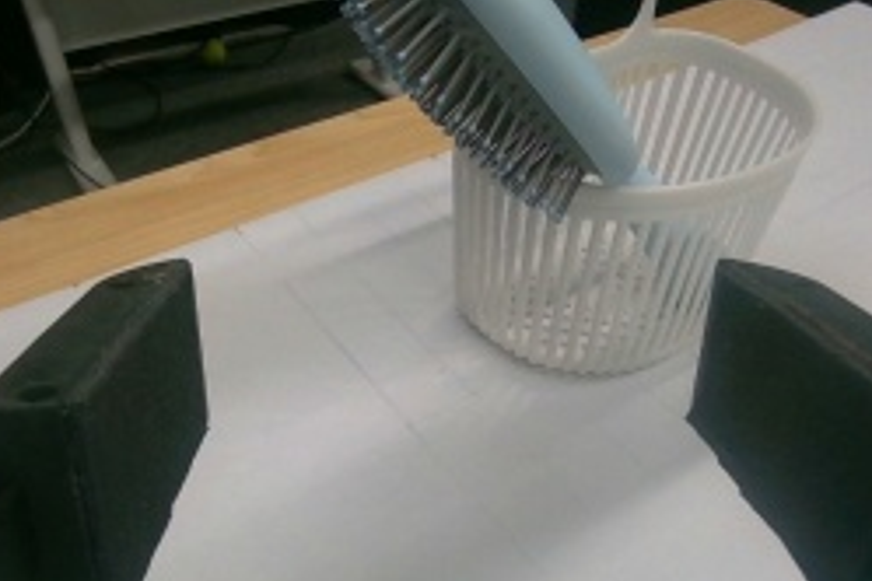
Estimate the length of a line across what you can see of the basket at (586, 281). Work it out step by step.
Physical span ≈ 15.8 cm
Opposite edges: (497, 345), (733, 49)
Apparent span = √((733 - 497)² + (345 - 49)²) = 379 px
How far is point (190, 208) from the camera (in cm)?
41.8
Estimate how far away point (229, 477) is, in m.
0.272
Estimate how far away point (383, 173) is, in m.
0.410
